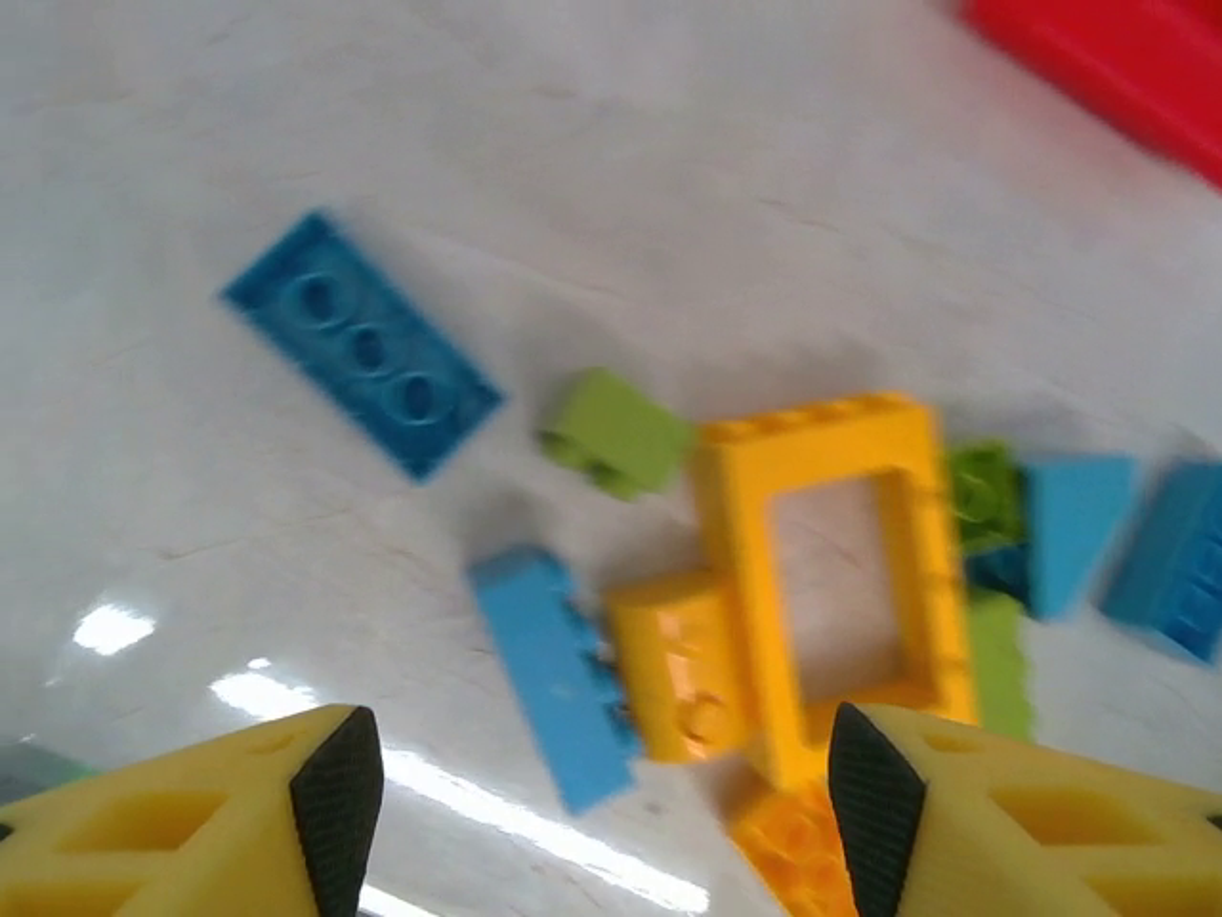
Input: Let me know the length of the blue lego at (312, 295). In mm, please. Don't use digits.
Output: sixty-one millimetres
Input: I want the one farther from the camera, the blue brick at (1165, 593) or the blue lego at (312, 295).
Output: the blue brick
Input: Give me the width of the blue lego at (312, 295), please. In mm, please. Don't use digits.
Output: twenty-nine millimetres
